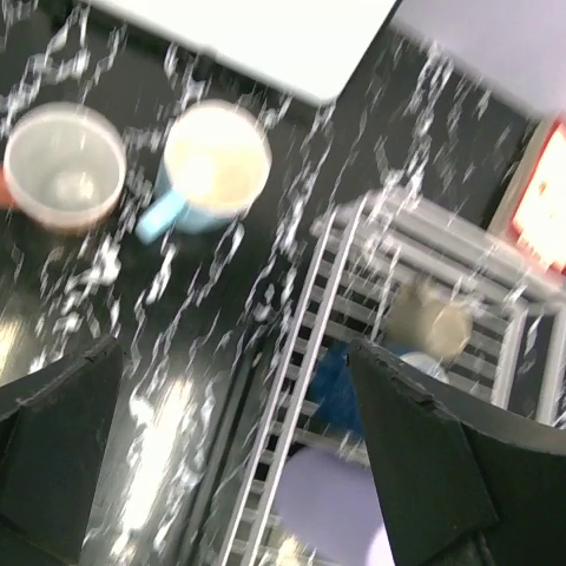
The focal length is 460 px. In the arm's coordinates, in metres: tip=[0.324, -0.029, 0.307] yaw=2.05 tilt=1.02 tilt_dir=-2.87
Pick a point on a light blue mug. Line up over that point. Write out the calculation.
Light blue mug: pixel (214, 170)
Going straight down, the gripper lands at: (138, 343)
Error right in the image: about 0.040 m
Error up in the image: about 0.133 m
Image right, in the arm's axes = (cos(yaw), sin(yaw)) = (cos(2.05), sin(2.05)) = (-0.461, 0.887)
Image up, in the arm's axes = (-sin(yaw), cos(yaw)) = (-0.887, -0.461)
Move = error right * image right + error up * image up = 0.040 * (-0.461, 0.887) + 0.133 * (-0.887, -0.461) = (-0.136, -0.026) m
New position = tip + move = (0.324, -0.029) + (-0.136, -0.026) = (0.188, -0.055) m
Distance to move = sqrt((-0.136)^2 + (-0.026)^2) = 0.138 m
Already lined up (within 0.02 m)? 0.138 >= 0.02, so no
